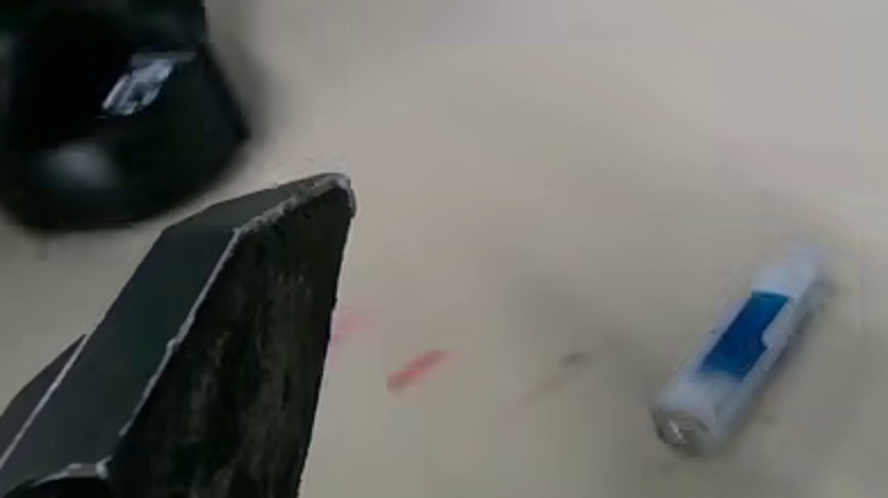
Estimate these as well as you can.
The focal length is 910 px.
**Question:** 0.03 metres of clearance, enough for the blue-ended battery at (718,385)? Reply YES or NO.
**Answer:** YES

